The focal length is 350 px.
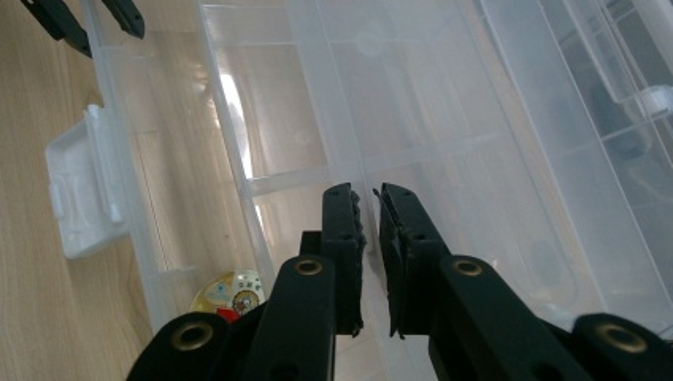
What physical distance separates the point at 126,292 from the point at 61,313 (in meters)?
0.037

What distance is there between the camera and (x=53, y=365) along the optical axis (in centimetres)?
21.0

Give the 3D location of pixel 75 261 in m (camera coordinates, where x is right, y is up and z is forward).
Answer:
(-0.174, -0.047, 0.229)

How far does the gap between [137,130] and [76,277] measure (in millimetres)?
113

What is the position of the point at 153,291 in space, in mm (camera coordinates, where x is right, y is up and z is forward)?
(-82, -46, 155)

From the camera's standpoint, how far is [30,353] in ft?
0.682

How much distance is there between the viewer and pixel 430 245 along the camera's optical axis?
0.249ft

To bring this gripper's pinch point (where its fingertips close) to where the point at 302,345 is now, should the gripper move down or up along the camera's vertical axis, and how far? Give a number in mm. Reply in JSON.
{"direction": "down", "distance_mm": 17}

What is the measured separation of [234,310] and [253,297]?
0.58 inches

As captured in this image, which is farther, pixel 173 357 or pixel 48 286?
pixel 48 286

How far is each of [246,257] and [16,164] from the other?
0.549ft

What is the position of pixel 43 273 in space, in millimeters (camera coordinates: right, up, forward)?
(-189, -54, 221)

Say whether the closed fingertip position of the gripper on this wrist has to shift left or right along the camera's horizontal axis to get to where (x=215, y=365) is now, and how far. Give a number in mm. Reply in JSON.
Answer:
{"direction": "left", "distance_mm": 27}

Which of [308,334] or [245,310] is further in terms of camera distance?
[245,310]

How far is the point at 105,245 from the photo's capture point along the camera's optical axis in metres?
0.181

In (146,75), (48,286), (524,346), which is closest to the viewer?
(524,346)

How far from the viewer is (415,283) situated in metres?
0.076

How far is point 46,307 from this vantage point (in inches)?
8.53

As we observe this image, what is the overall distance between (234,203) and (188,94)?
10.3cm

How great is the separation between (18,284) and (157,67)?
7.29 inches

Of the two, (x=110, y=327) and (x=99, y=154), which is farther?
(x=110, y=327)

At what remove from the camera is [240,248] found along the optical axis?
0.269m

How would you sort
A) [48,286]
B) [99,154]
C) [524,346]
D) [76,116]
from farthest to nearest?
1. [76,116]
2. [48,286]
3. [99,154]
4. [524,346]

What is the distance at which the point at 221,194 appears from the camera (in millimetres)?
277

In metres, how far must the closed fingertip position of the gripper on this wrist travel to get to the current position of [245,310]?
0.161

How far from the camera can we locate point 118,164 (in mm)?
168

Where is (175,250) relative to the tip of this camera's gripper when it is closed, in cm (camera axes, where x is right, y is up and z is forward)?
(-12.7, -3.7, 14.0)
